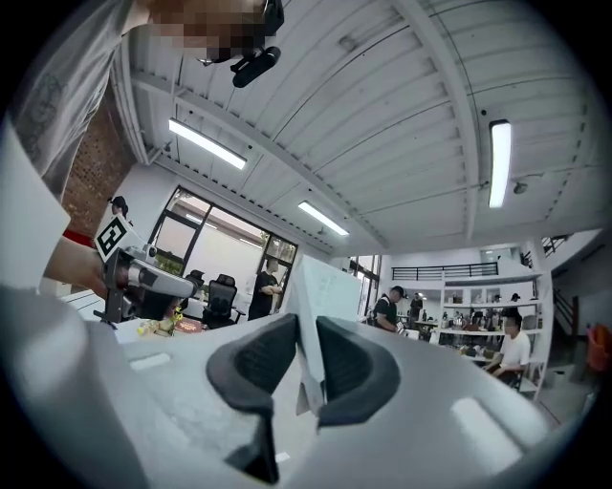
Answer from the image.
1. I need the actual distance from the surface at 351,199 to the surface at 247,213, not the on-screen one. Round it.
2.5 metres
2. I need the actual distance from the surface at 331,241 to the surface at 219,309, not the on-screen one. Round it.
3.5 metres
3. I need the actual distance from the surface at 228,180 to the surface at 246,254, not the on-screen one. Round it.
1.9 metres
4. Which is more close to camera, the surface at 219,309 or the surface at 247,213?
the surface at 219,309
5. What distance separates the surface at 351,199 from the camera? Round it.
2.4 metres
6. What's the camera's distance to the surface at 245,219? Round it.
3.5 metres
